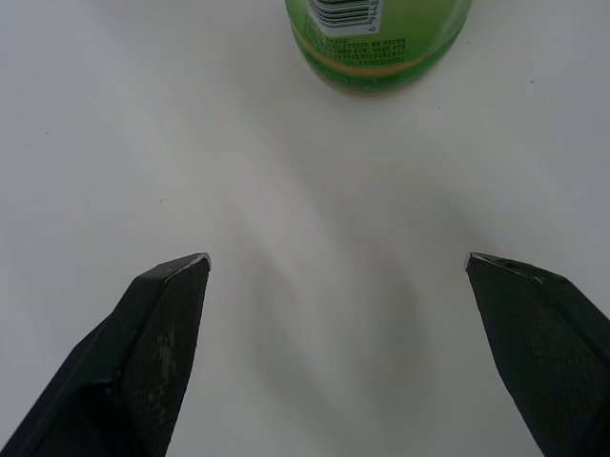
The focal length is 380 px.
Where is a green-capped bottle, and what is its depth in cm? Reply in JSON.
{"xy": [365, 45], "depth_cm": 10.8}
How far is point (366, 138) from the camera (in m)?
0.135
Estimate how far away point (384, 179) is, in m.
0.133
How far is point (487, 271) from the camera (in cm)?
9.0
